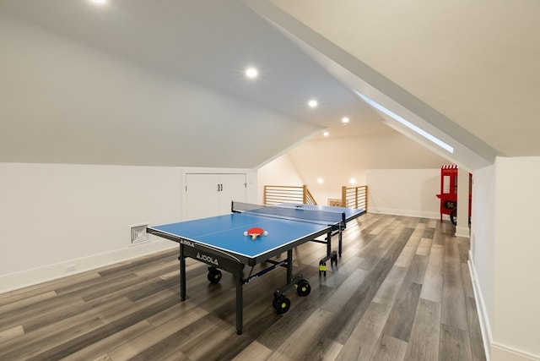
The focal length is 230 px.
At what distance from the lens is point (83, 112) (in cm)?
265

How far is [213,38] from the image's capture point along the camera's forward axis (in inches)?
81.5

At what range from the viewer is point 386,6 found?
40.6 inches

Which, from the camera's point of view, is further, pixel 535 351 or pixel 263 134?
pixel 263 134

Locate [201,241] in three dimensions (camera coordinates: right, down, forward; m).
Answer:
(-0.59, 0.52, 2.02)

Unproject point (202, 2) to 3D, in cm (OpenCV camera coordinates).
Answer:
(-47, -124, 164)

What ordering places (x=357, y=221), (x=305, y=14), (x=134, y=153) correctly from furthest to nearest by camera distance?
(x=357, y=221), (x=134, y=153), (x=305, y=14)

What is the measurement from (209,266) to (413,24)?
3.32 metres

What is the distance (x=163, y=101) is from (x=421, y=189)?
740 cm

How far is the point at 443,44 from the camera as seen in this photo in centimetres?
104

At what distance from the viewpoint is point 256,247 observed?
6.12ft

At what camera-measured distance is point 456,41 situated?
3.35 feet

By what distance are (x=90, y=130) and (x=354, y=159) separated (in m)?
7.36

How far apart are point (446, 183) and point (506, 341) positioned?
6.18 metres

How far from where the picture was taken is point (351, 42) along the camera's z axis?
1182 mm

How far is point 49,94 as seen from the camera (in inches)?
91.1

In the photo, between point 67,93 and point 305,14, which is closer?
point 305,14

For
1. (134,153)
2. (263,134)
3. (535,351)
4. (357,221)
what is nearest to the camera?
(535,351)

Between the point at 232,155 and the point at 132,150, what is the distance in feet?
6.68

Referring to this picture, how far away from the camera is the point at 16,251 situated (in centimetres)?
277

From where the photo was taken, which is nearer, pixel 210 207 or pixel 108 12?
pixel 108 12

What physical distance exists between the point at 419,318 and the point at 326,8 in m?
2.63

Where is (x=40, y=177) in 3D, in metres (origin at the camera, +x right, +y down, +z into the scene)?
(-2.89, -0.04, 2.94)
